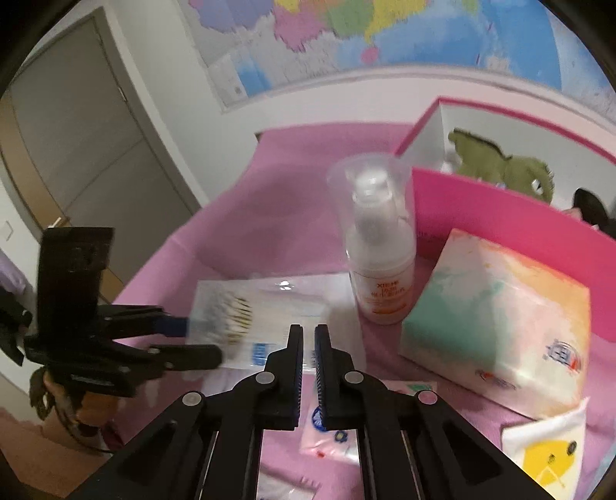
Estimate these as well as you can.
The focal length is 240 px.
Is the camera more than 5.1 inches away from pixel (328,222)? Yep
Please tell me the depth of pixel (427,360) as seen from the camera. Approx. 0.123 metres
